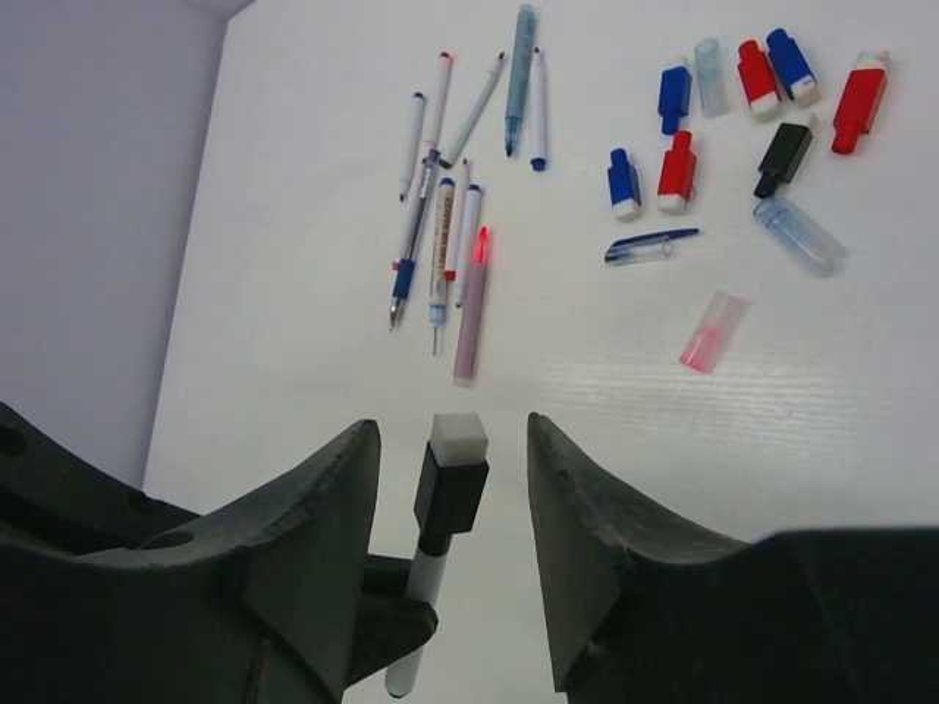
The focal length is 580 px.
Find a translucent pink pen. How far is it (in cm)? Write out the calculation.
Location: (464, 367)
Opposite edges: (462, 385), (482, 228)
Apparent size = √((482 - 462)² + (385 - 228)²) = 158 px
Real size ≈ 10.4 cm
Distance = focal length · real size / apparent size = 580 · 10.4 / 158 = 38.2 cm
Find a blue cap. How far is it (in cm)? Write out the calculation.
Location: (677, 77)
Opposite edges: (670, 134), (678, 63)
Apparent size = √((678 - 670)² + (134 - 63)²) = 71 px
Real size ≈ 3.8 cm
Distance = focal length · real size / apparent size = 580 · 3.8 / 71 = 31.0 cm
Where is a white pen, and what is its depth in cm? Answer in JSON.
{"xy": [455, 147], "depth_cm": 41.2}
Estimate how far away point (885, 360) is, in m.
0.23
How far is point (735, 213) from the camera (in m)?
0.28
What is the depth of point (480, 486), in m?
0.14
